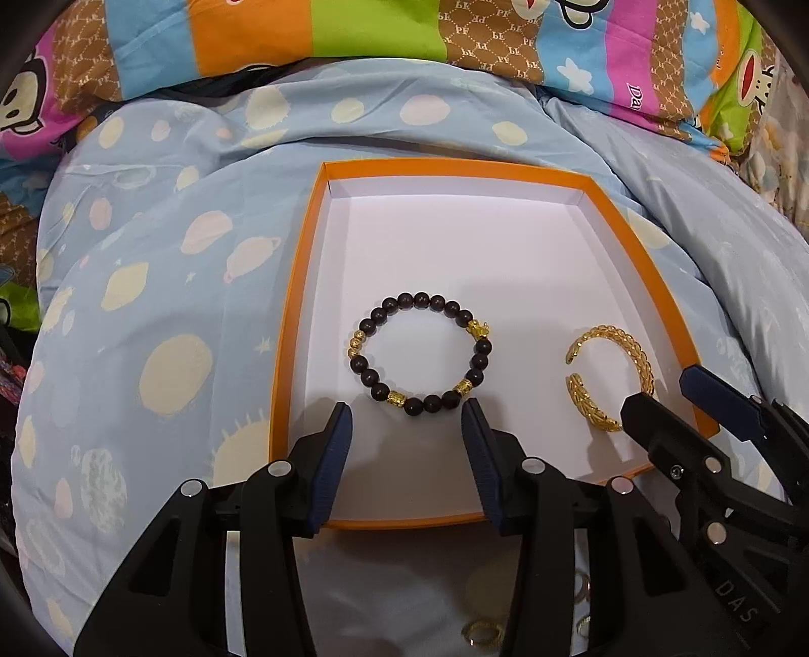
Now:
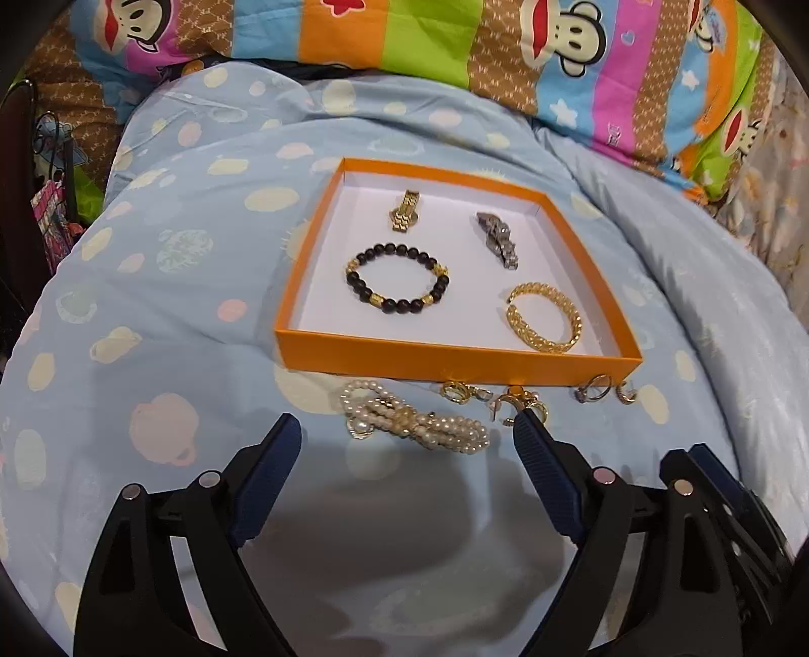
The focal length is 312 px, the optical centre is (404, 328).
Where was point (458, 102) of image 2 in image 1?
[439, 83]
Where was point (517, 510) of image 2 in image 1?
out of view
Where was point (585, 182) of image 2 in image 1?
[632, 180]
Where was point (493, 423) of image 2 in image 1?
out of view
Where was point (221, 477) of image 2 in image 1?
on the gripper
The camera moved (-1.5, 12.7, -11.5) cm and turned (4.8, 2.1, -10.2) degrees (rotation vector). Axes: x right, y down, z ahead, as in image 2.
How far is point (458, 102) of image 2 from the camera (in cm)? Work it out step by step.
Same point in image 1: (439, 83)
Lens distortion: too large to triangulate
Depth ≈ 37.1 cm
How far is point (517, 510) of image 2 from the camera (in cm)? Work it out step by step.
Same point in image 1: out of view, so can't triangulate
Depth ≈ 12.0 cm
